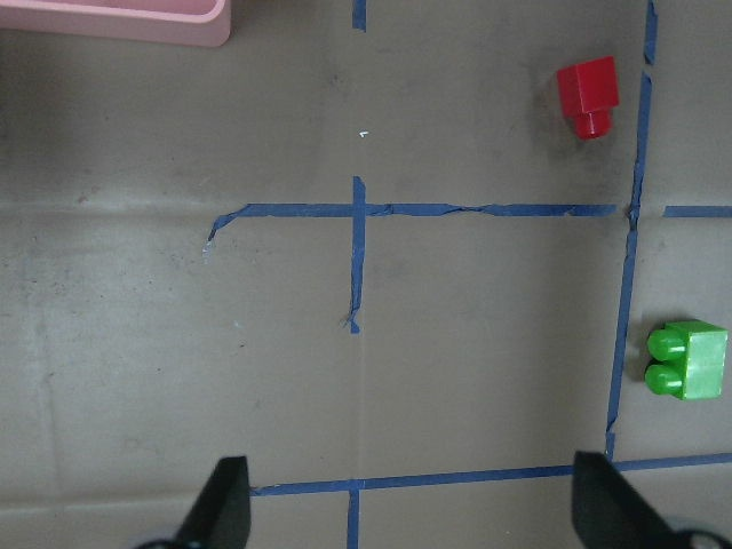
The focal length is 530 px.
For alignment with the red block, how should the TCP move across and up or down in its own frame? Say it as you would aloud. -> right six inches, up seven inches
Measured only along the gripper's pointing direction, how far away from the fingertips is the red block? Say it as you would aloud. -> ten inches
